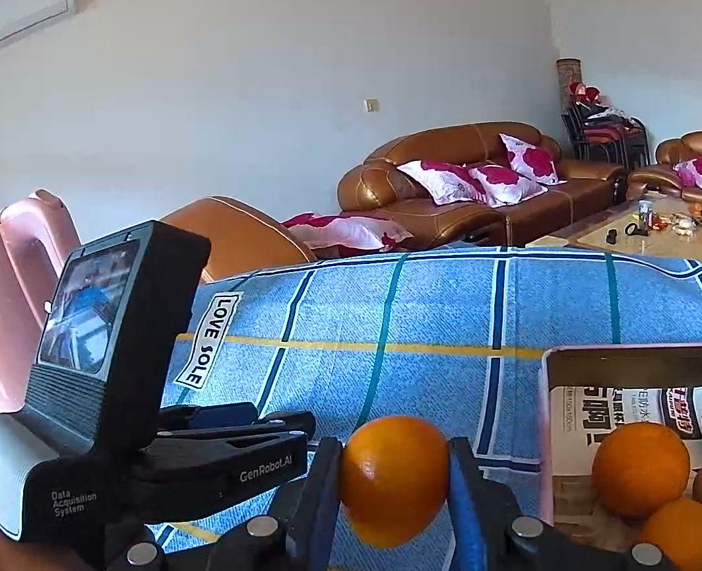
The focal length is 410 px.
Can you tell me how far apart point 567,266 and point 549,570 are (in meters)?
0.24

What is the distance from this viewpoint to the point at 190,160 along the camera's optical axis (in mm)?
2061

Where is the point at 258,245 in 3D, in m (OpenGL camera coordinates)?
(-0.247, 0.111, -1.070)

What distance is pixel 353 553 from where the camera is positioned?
0.15 meters

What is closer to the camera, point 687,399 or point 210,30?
point 687,399

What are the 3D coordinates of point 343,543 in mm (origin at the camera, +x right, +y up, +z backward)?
(-6, -119, -161)

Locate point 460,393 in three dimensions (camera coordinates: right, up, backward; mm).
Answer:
(67, -66, -238)

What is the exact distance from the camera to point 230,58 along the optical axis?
80.04 inches

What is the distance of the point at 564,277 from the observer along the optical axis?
249 millimetres

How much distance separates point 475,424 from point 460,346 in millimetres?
58

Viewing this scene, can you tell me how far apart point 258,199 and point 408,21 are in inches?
68.96

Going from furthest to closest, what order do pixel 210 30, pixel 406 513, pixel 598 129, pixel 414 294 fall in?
1. pixel 598 129
2. pixel 210 30
3. pixel 414 294
4. pixel 406 513

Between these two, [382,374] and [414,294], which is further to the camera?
[414,294]

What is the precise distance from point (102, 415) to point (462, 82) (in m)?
3.39

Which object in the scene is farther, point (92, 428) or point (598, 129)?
point (598, 129)

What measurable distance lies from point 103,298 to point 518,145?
311.5 centimetres

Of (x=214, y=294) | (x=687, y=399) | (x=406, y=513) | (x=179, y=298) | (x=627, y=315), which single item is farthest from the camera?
(x=214, y=294)

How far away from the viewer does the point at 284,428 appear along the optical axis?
18.5cm

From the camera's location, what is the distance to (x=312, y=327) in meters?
0.31

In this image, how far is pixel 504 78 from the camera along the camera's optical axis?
10.167ft

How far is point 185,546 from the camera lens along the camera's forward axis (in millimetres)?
173

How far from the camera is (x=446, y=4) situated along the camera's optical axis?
2.67 m

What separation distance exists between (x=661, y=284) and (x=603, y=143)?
12.033 ft
